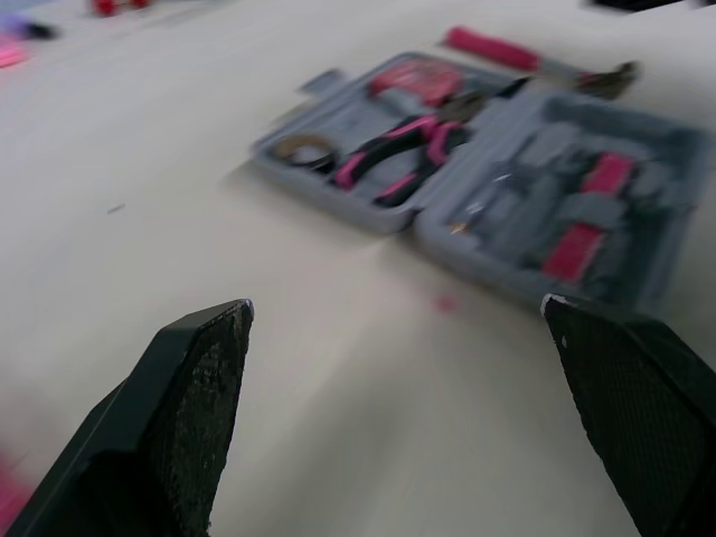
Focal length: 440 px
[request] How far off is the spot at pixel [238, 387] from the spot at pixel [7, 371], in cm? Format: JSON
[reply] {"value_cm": 17.6}
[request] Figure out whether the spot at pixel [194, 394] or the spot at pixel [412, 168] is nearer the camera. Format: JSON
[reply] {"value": "spot at pixel [194, 394]"}
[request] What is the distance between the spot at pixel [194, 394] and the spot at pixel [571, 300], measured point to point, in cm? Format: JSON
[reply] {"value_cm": 7.9}
